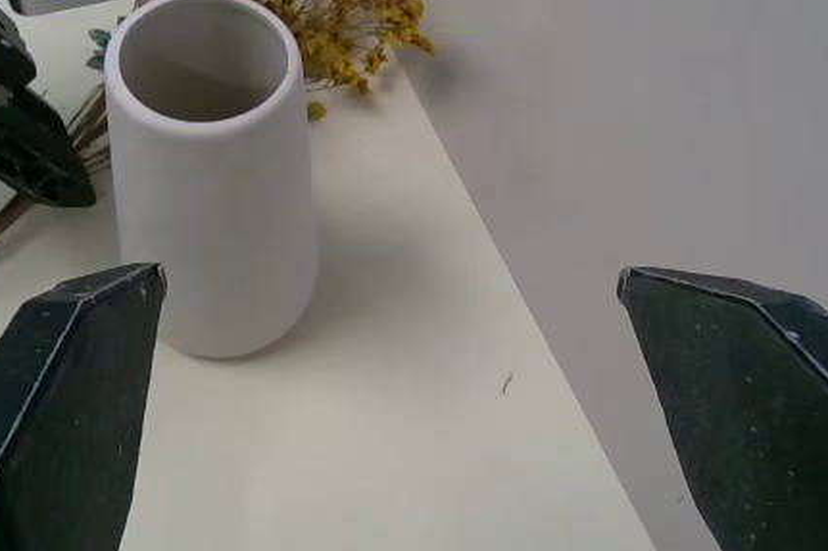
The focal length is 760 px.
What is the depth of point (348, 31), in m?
0.390
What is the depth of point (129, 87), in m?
0.227
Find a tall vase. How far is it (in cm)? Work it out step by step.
Location: (250, 244)
Edge pixels: (115, 183), (310, 166)
Apparent span = √((310 − 115)² + (183 − 166)²) = 196 px
Actual span ≈ 6.5 cm
Distance from the camera = focal length × actual span ÷ apparent span = 760 × 6.5 ÷ 196 = 25.2 cm
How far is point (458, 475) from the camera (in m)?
0.304
